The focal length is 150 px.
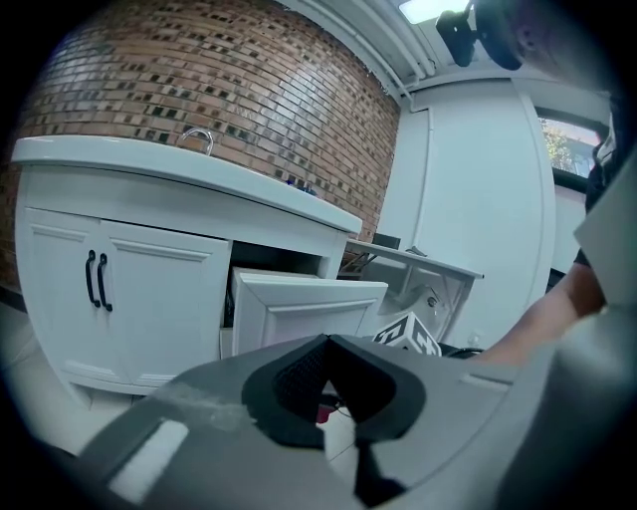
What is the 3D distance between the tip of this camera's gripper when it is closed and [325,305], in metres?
0.103

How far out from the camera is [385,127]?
3.683 ft

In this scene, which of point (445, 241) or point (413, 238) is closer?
point (445, 241)

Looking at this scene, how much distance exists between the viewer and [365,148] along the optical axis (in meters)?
1.047

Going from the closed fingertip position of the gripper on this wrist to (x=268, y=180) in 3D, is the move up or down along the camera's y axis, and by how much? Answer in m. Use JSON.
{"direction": "up", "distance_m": 0.208}

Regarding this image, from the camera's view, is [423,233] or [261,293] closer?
[261,293]

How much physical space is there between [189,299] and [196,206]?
0.664 feet

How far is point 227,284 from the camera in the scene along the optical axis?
0.346 metres

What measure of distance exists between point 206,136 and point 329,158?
0.727 m

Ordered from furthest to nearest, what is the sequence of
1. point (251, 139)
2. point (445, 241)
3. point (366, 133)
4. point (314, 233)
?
point (366, 133) > point (445, 241) > point (251, 139) > point (314, 233)

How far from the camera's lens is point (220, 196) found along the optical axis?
10.26 inches

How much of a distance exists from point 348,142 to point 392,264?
101.3 cm

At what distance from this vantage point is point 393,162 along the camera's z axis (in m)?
1.278

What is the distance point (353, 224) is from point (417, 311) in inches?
19.92

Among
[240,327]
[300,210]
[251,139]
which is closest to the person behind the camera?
[240,327]

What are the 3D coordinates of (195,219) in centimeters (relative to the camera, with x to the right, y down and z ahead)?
(-25.2, -7.5, 24.4)

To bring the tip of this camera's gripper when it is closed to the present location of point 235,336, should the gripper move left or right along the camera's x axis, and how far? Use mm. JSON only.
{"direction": "left", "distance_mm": 106}

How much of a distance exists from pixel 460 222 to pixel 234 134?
1498mm

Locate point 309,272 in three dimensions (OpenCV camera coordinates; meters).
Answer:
(-0.046, 0.057, 0.538)

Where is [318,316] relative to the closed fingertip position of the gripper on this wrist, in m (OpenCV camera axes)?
(-0.014, 0.035, 0.104)

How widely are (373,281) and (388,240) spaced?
56.2 centimetres

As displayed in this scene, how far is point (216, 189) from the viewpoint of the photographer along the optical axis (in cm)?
24.5

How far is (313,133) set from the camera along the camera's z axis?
0.780 metres

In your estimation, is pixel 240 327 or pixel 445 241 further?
pixel 445 241

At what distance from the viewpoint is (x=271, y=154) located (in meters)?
0.692

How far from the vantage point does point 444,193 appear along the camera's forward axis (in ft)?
3.054

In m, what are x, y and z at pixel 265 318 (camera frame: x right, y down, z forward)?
(-0.065, 0.070, 0.159)
